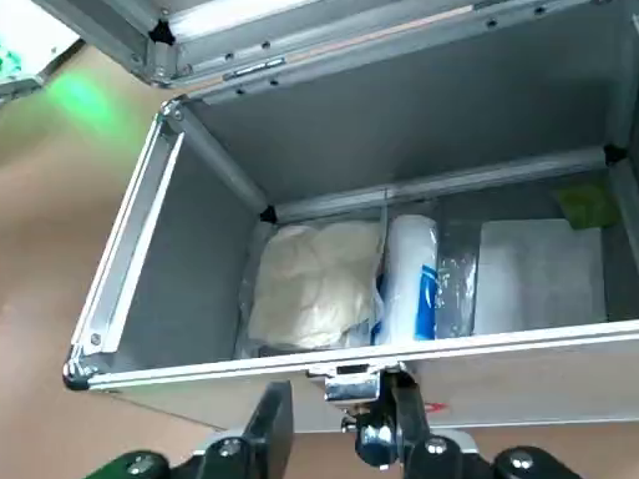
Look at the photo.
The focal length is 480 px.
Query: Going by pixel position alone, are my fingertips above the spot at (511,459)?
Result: yes
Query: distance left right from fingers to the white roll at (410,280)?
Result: right: 2.9 cm
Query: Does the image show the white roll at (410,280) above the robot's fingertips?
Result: yes
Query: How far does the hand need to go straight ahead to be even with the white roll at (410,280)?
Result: 11.0 cm
